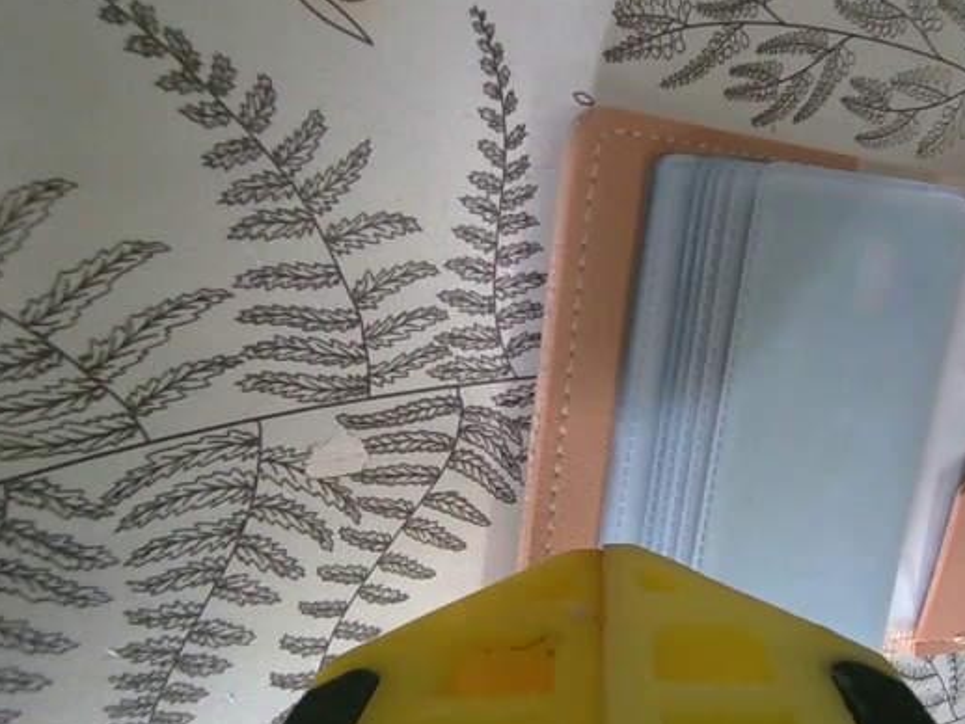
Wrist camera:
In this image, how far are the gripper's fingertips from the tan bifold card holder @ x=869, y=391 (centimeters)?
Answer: roughly 5.8 centimeters
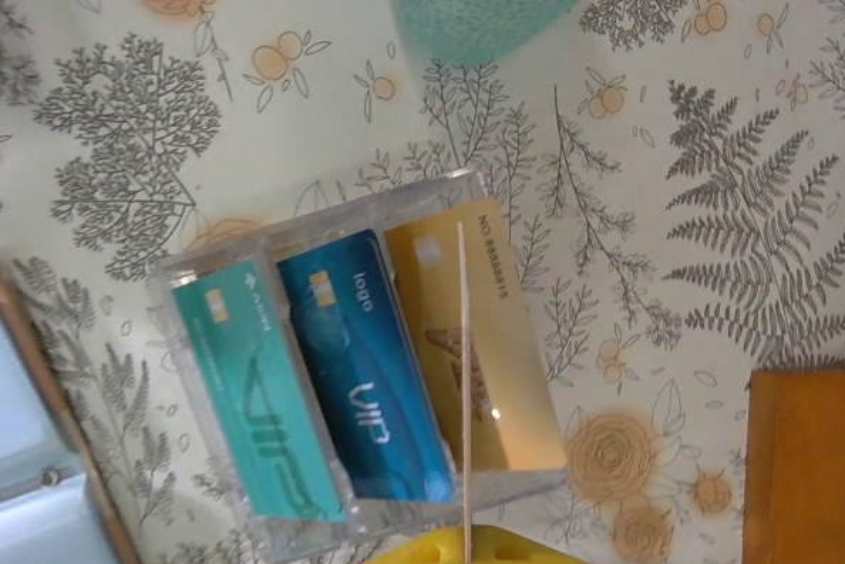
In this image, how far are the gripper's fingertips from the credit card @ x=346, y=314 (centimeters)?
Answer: roughly 10.1 centimeters
